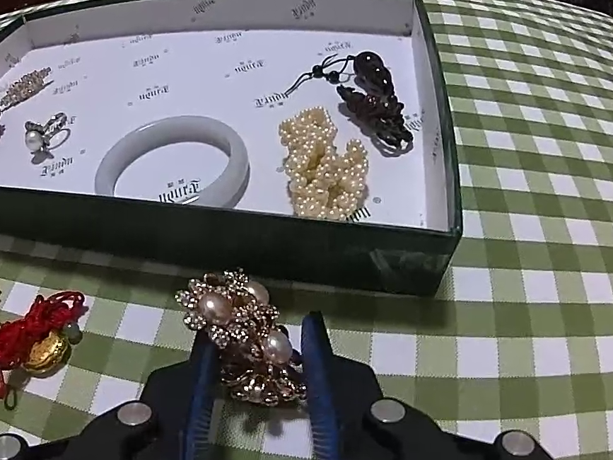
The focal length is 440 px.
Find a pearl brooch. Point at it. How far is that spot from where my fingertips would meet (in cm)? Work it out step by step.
Where the fingertips would meet: pixel (261, 344), depth: about 12.9 cm
Pearl brooch: pixel (324, 181), depth: about 16.1 cm
Ahead = object depth - fingertip depth = 16.1 - 12.9 = 3.2 cm
Right of the fingertips: about 2.4 cm
Down from the fingertips: about -5.3 cm
Straight-line distance = sqrt(ahead^2 + right^2 + down^2) = sqrt(3.2^2 + 2.4^2 + (-5.3)^2) = 6.6 cm
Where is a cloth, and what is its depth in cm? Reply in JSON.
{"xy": [611, 350], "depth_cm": 11.3}
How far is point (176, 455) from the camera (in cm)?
6.7
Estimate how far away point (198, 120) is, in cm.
20.6
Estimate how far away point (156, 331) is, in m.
0.143
